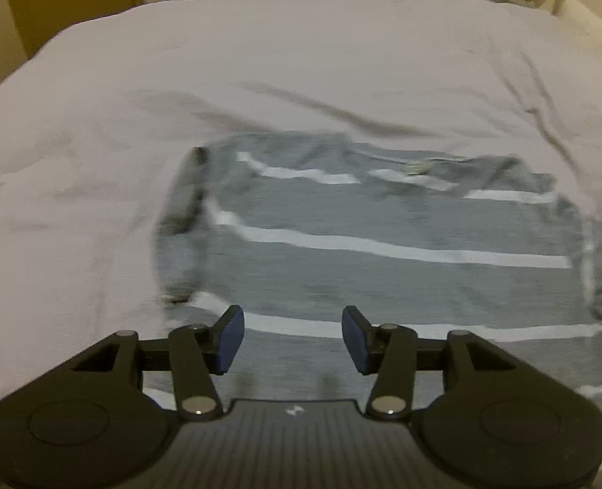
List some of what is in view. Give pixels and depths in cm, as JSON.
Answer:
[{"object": "grey striped sweater", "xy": [387, 270], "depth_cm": 26.1}, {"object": "bedsheet", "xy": [301, 58], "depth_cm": 45.2}]

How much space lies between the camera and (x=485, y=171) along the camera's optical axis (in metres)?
0.334

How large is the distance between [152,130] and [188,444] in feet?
1.237

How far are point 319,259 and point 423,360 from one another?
174mm

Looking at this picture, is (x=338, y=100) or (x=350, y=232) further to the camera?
(x=338, y=100)

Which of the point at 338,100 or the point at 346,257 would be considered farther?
the point at 338,100

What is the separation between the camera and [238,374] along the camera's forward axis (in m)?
0.208

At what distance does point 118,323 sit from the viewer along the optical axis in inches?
8.65

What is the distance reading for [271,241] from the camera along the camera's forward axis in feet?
0.890

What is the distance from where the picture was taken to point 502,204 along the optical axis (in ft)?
1.013

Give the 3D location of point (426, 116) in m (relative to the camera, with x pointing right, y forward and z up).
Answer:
(0.170, 0.391, 0.172)

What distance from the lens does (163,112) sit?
14.22 inches

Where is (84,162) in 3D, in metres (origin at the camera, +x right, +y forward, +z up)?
(-0.256, 0.312, 0.097)

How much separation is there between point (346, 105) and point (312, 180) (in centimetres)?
14.5

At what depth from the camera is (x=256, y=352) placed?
21.8 cm

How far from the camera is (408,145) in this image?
0.354 meters

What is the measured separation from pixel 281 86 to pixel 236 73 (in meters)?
0.076

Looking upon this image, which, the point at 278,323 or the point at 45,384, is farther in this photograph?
the point at 278,323
